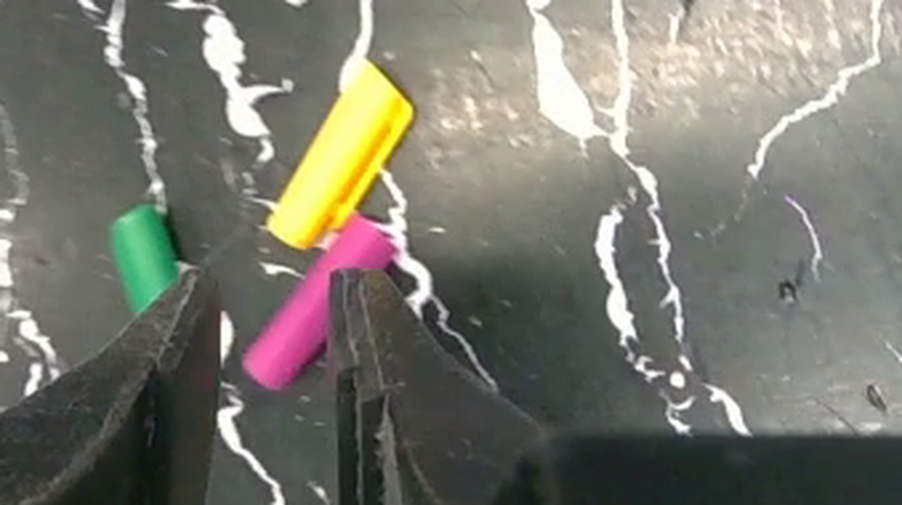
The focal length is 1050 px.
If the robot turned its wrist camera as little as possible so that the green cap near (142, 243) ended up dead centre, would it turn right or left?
left
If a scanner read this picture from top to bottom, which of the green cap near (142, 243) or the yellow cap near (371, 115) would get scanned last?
the green cap
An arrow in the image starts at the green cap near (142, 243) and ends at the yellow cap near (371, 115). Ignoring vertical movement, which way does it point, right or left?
right
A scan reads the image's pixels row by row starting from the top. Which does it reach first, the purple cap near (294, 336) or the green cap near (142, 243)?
the green cap
